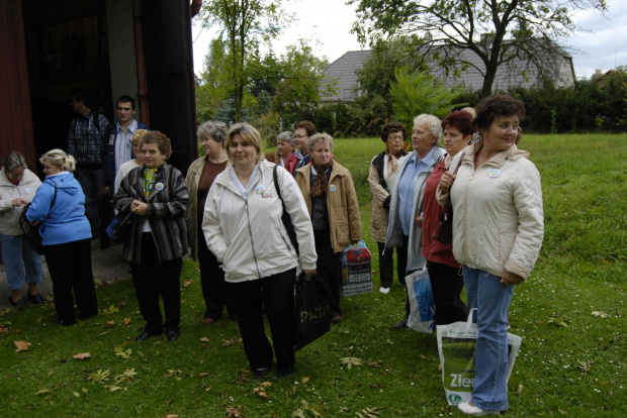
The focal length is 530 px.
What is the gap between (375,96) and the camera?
30.4 m

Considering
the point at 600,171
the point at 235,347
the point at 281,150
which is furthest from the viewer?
the point at 600,171

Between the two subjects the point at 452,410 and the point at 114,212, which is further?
the point at 114,212

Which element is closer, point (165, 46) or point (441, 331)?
point (441, 331)

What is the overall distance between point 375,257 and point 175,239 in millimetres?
3954

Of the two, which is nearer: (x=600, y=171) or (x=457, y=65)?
(x=600, y=171)

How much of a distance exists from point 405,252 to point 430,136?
1448mm

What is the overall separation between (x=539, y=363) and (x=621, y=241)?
172 inches

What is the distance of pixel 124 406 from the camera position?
13.3 ft

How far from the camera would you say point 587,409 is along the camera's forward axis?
3.82m

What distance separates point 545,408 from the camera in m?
3.84

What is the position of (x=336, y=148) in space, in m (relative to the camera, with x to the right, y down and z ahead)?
(0.93, -2.46, 21.69)

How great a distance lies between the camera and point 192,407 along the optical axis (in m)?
4.02

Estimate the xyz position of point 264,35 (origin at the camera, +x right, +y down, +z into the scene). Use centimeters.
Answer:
(-145, -511, 1566)

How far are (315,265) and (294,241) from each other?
25cm

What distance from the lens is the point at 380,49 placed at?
19938 mm

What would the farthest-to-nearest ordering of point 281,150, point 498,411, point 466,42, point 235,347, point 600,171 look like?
point 466,42
point 600,171
point 281,150
point 235,347
point 498,411

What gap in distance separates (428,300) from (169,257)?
7.89ft

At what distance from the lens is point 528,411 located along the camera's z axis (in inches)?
149

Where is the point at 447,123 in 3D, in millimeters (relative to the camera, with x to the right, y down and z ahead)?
(1144, -729, 4535)

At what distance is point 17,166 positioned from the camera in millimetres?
5926

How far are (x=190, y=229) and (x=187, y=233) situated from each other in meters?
0.08

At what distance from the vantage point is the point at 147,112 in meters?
8.27
